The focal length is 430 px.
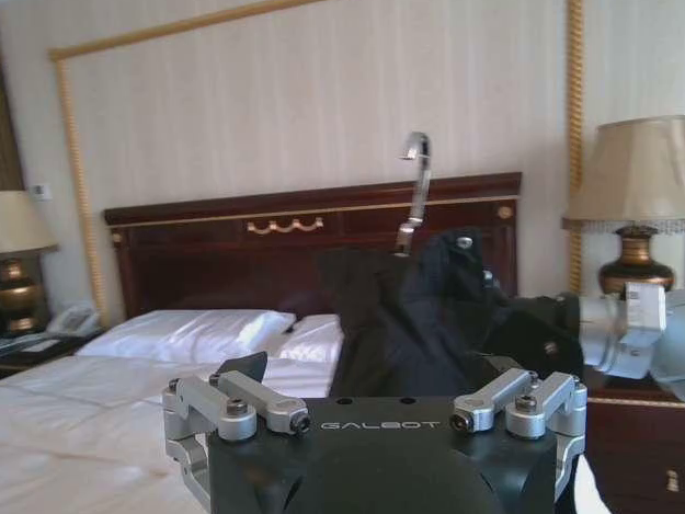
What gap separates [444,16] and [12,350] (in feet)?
7.786

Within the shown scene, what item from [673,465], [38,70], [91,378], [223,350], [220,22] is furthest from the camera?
[38,70]

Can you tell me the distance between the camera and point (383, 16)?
1.713 m

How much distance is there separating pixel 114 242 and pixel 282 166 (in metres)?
0.976

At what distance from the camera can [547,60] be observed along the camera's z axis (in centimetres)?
157.2

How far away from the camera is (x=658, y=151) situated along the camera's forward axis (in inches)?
48.08

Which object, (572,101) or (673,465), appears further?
(572,101)

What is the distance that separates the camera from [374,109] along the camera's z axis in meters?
1.778

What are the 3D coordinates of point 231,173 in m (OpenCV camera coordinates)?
(-0.514, -0.387, 2.010)

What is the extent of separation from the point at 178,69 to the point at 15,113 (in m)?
1.067

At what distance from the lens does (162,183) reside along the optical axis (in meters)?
2.130

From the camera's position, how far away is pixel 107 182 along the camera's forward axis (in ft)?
7.311

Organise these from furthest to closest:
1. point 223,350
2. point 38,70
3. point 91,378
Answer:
point 38,70
point 223,350
point 91,378

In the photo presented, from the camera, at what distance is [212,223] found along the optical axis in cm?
201.8

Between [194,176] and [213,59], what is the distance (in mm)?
537

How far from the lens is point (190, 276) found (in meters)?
2.119

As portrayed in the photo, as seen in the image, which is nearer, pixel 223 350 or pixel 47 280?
pixel 223 350

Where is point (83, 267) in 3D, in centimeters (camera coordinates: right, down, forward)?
(-142.8, 6.1, 237.3)

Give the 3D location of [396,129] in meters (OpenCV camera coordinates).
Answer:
(0.220, -0.519, 1.766)

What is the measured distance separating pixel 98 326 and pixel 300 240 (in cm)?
122.7

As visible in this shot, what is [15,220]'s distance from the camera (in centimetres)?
211.1

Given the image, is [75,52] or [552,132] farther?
[75,52]

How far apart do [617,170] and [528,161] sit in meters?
0.395
